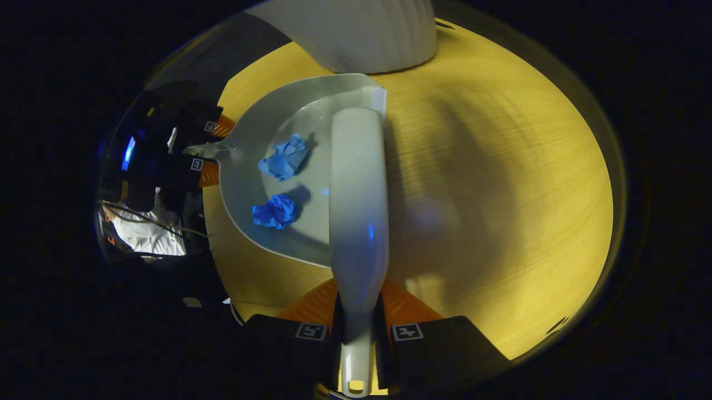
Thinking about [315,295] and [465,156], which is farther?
[465,156]

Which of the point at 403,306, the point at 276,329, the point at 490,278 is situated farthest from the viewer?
the point at 490,278

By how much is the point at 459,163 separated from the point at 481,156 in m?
0.034

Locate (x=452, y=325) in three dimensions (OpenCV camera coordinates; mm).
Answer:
(49, 71, 62)

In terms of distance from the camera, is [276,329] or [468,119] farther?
[468,119]

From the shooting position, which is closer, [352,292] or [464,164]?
[352,292]

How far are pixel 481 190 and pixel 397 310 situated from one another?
0.567 feet

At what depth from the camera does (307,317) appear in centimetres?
8.1

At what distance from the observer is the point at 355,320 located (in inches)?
3.70

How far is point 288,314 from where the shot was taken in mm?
81

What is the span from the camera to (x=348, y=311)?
0.096 metres

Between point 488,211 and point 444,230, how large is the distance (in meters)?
0.063

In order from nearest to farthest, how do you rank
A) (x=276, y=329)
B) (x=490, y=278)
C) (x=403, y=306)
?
1. (x=276, y=329)
2. (x=403, y=306)
3. (x=490, y=278)

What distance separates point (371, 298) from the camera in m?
0.098

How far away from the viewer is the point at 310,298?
10.2cm

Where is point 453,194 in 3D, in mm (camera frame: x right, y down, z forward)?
(108, -13, 181)

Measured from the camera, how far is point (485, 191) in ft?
0.559

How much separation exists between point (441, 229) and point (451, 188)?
5.4 cm

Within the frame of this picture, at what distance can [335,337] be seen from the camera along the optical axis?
65mm

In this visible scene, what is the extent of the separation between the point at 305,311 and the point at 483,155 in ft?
0.805

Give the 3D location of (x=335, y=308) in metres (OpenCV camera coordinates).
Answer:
(-0.014, 0.073, 0.093)

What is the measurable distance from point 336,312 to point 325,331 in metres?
0.023

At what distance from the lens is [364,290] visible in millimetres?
97
